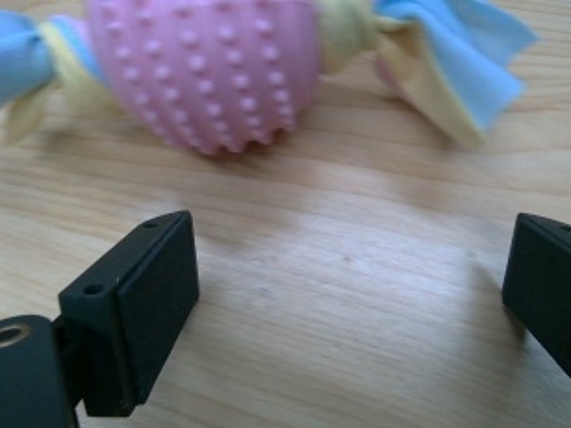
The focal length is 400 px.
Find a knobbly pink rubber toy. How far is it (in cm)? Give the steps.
Position in the image: (210, 62)
Endpoints: (108, 75), (317, 75)
Apparent size = 317 - 108 = 209 px
Real size: about 4.7 cm
Distance = focal length * real size / apparent size = 400 * 4.7 / 209 = 9.0 cm
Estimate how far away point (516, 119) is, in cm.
12.7
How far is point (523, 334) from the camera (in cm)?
9.8
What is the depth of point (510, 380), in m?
0.094
